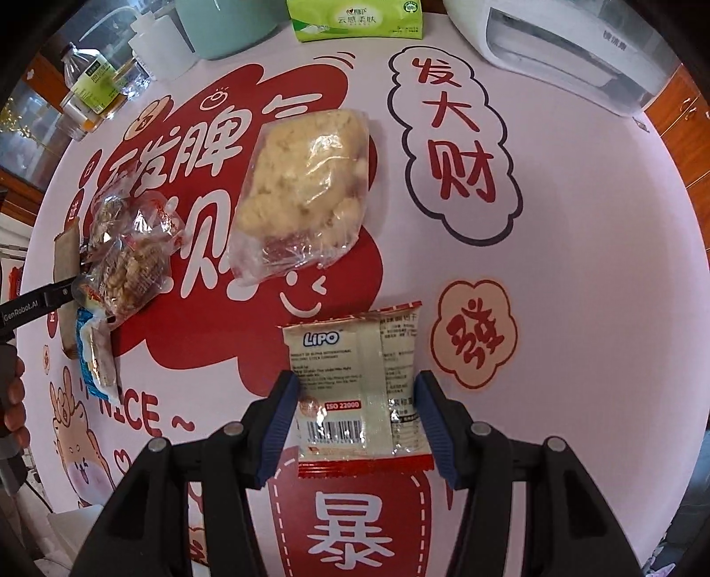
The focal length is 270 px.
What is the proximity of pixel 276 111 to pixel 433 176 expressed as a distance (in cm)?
13.1

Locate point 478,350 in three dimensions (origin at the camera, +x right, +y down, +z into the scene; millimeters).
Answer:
(62, 23, 127)

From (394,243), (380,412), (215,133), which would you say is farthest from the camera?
(215,133)

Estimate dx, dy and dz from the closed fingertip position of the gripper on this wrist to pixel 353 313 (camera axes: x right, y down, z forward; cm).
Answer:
(-0.2, -3.2, 0.6)

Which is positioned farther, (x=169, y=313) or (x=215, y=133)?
(x=215, y=133)

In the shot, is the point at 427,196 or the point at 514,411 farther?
the point at 427,196

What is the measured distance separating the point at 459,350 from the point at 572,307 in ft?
0.265

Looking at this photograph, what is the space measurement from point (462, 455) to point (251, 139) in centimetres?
21.7

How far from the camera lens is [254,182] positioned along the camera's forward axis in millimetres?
125

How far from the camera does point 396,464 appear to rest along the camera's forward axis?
114 millimetres

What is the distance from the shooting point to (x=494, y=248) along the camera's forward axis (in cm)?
13.4

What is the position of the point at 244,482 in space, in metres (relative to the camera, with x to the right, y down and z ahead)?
(-0.032, 0.051, 0.061)

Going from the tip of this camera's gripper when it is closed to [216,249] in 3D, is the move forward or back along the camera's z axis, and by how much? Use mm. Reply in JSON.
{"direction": "forward", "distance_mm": 19}

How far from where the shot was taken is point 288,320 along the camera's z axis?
0.452 ft

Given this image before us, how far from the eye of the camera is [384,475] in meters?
0.122

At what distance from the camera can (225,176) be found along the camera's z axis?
15.6 cm

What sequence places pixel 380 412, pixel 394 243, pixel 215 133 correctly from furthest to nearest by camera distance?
pixel 215 133 > pixel 394 243 > pixel 380 412

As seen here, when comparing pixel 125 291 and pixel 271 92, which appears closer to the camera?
pixel 125 291

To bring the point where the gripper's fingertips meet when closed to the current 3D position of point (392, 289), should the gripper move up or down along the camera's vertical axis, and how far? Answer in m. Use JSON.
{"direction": "up", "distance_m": 0.044}

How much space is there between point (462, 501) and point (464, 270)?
0.427 ft

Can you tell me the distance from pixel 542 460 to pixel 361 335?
0.088 meters

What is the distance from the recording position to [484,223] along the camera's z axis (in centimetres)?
13.6

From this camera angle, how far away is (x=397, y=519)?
11.6 centimetres

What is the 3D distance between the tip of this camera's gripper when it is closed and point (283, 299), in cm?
5.7

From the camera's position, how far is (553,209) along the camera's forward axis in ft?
0.437

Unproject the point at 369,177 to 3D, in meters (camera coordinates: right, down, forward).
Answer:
(0.008, -0.074, 0.146)

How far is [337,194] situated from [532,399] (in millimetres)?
149
